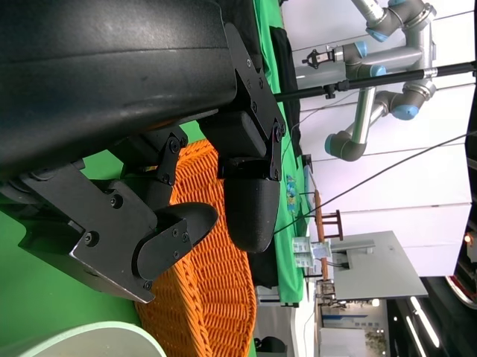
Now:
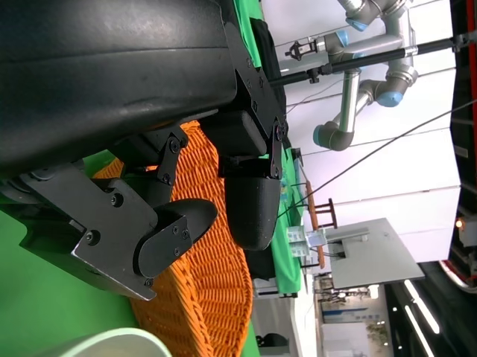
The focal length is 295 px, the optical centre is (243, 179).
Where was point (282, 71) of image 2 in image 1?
[297, 77]
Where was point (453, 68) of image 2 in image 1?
[473, 83]
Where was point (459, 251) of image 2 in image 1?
[466, 266]
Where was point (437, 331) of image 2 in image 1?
[437, 344]
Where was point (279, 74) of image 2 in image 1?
[294, 82]
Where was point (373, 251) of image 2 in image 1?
[377, 264]
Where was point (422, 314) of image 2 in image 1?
[423, 326]
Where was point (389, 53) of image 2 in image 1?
[407, 74]
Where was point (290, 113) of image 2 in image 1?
[303, 119]
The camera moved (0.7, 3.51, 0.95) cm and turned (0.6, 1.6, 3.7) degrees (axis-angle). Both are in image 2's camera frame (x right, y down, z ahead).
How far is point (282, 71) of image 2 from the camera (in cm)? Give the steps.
Match in image 1: (297, 77)
Lens distortion: small
Corrected for the turn = (297, 77) rotated by (-0.6, -1.6, -3.7) degrees = (282, 78)
Shift in y = 78 − 71 = 7 px, too small to triangulate
Estimated depth ≈ 158.1 cm
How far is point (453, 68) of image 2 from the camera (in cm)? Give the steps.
Match in image 1: (473, 83)
Lens distortion: small
Corrected for the turn = (473, 83) rotated by (-0.6, -1.6, -3.7) degrees = (453, 74)
Shift in y = 74 − 68 = 6 px, too small to triangulate
Estimated depth ≈ 167.8 cm
